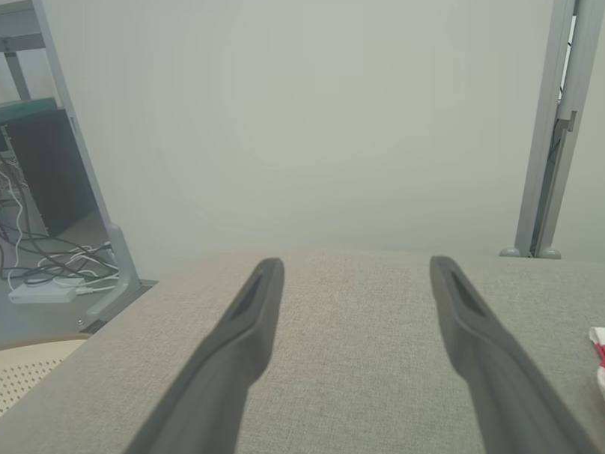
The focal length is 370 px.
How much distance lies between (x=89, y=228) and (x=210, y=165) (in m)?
1.104

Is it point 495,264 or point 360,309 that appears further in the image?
point 495,264

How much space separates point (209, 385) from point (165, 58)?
0.825 metres

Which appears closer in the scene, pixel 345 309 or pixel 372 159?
pixel 345 309

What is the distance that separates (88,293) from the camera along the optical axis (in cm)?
117.9

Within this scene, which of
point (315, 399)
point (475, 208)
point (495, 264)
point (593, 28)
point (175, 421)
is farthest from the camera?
point (475, 208)

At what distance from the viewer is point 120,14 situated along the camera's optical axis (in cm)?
76.6

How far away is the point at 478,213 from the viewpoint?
66.5 cm

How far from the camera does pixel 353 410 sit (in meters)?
0.241

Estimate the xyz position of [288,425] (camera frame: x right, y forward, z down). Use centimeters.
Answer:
(-0.9, 24.0, 13.0)

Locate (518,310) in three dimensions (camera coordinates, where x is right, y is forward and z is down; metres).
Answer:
(0.196, 0.307, 0.076)

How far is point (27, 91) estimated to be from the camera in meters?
1.671

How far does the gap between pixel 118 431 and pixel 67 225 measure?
1.691m

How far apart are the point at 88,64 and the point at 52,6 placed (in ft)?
0.406

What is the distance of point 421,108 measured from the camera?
63.2 centimetres

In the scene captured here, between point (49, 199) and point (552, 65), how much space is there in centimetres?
178.0

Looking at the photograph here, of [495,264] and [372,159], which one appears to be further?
[372,159]

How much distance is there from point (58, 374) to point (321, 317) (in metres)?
0.227

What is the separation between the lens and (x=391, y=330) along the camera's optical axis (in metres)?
0.307

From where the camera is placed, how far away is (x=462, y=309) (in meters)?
0.077

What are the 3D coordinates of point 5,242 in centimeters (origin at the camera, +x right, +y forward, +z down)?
(-113.6, 157.4, 6.2)

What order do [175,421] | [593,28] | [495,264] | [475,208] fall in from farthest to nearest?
[475,208], [593,28], [495,264], [175,421]

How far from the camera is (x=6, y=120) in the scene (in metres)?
1.413
